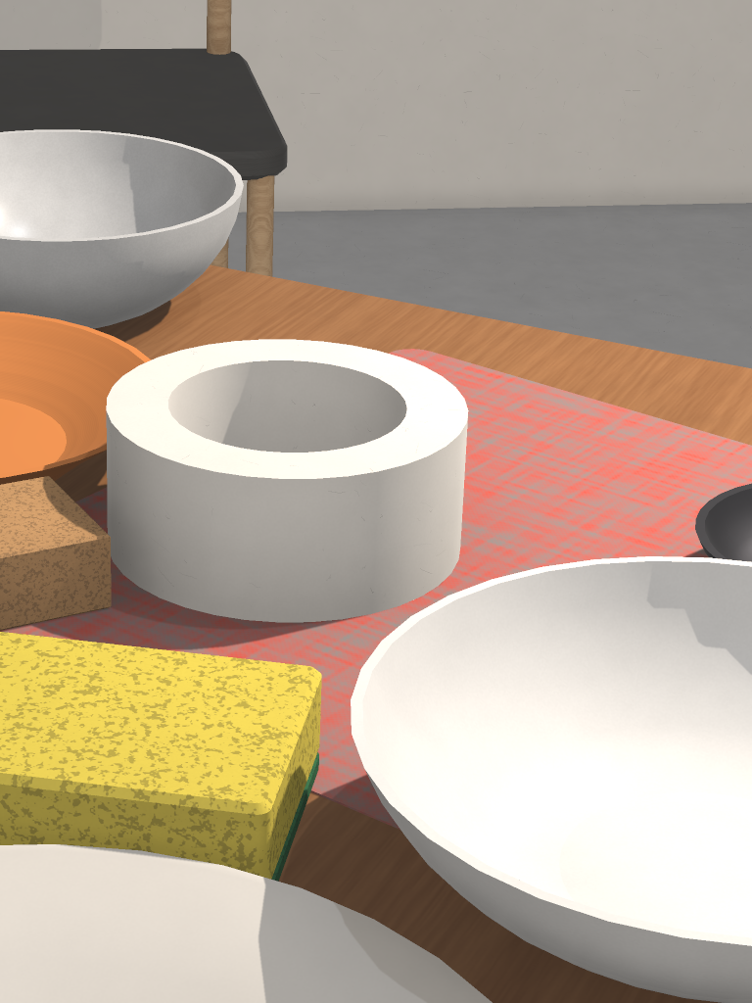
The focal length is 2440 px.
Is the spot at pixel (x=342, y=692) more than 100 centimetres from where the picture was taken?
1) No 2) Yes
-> 1)
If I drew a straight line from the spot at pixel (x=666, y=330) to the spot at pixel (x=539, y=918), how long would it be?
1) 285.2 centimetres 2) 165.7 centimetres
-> 1)
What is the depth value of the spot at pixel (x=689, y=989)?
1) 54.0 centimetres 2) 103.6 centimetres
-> 1)
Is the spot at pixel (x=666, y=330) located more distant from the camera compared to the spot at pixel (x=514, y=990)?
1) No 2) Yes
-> 2)
